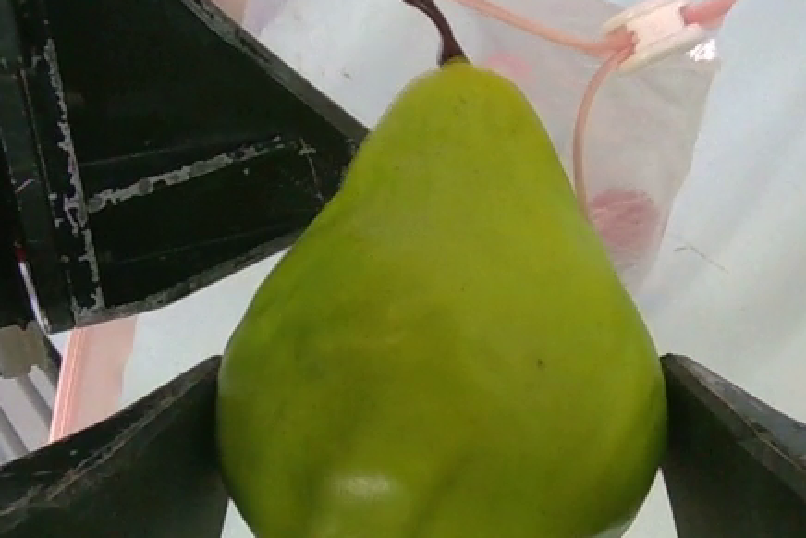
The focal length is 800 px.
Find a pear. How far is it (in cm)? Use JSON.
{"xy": [440, 403], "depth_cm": 10.7}
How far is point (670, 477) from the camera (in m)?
0.139
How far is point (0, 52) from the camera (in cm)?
11.2
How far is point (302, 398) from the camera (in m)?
0.111
